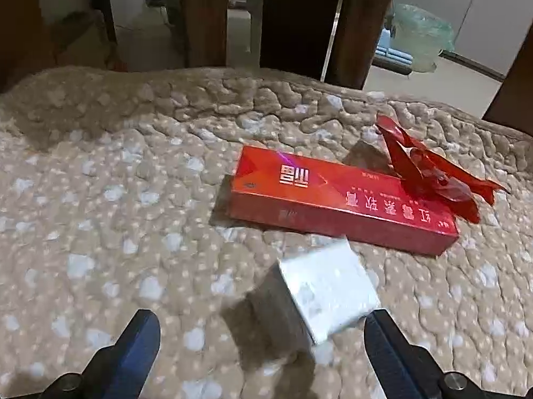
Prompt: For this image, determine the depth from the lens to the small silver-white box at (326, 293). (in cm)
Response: Approx. 12.5 cm

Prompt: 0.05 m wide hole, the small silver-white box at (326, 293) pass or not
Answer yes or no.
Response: Yes

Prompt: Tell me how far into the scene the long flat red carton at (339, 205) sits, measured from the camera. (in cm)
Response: Approx. 17.4 cm

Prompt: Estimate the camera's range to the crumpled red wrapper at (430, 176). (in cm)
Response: Approx. 17.8 cm

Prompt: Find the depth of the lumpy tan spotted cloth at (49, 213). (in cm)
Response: Approx. 19.1 cm

